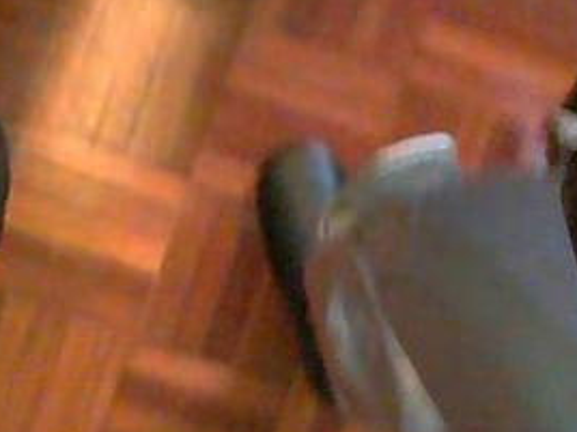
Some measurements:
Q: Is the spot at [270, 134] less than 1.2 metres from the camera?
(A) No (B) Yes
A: B
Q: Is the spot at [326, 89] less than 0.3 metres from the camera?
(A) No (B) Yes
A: A
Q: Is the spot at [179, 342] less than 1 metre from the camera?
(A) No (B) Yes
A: B
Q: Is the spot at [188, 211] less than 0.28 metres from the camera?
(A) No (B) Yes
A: A
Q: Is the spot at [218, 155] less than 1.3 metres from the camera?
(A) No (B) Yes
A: B
